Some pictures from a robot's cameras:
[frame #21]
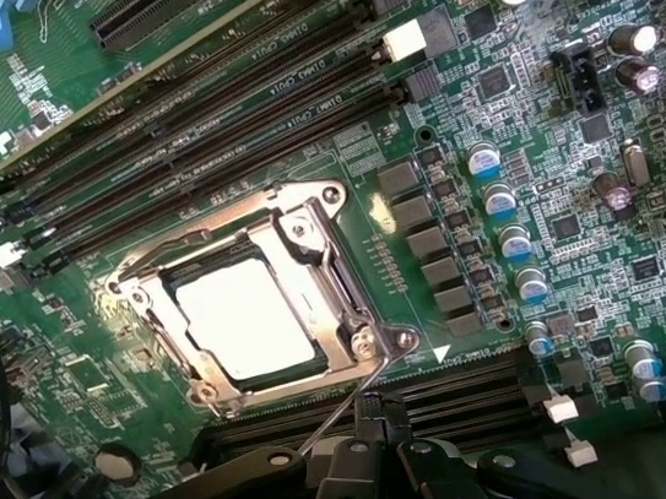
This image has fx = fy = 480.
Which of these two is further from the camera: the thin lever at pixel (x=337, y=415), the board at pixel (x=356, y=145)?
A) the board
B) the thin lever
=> B)
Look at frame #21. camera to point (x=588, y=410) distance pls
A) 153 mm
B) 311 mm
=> A)
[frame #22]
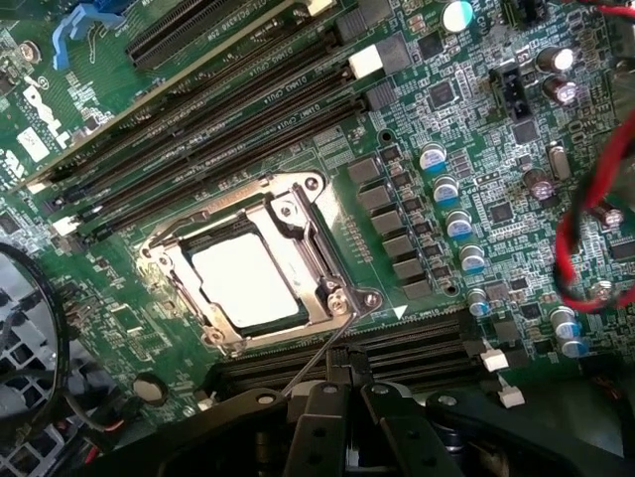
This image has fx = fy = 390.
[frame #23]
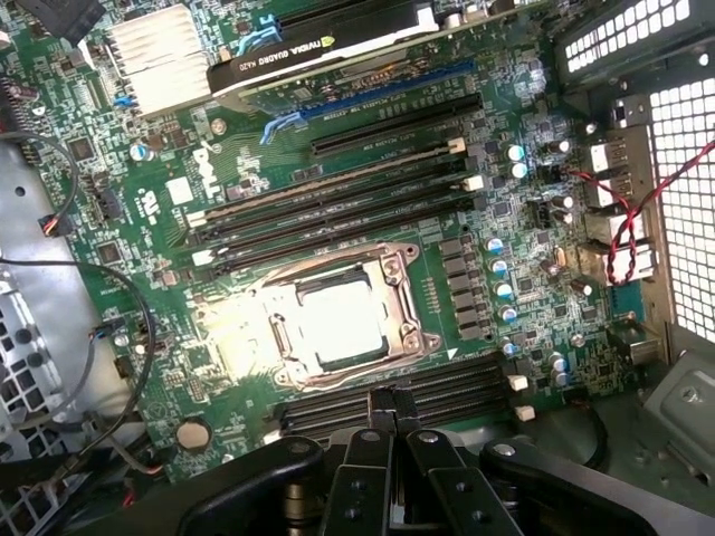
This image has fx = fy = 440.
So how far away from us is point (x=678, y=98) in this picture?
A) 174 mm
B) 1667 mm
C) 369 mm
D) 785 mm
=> A)
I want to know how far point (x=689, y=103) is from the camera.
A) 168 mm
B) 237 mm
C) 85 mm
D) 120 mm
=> A)
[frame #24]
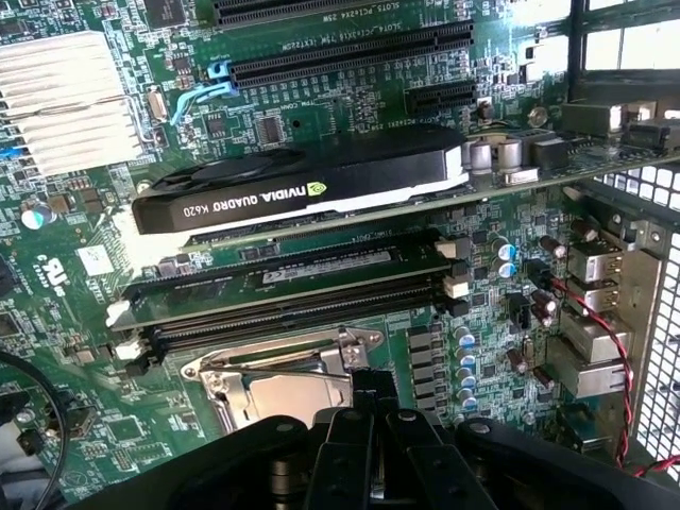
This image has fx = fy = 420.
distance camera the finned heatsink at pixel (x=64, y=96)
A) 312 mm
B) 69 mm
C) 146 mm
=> C)
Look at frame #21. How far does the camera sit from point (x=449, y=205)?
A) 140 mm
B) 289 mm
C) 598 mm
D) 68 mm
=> A)
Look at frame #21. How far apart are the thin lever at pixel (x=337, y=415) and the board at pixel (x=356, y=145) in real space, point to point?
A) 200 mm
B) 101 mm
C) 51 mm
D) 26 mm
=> B)
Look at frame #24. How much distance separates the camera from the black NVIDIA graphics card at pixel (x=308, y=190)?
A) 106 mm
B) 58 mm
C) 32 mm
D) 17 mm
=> A)
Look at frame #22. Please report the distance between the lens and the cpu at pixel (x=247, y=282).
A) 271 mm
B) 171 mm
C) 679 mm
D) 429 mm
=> B)
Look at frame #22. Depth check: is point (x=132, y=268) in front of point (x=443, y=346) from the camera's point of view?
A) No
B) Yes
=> A)
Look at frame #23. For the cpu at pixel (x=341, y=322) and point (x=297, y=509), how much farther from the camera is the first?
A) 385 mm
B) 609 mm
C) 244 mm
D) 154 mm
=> D)
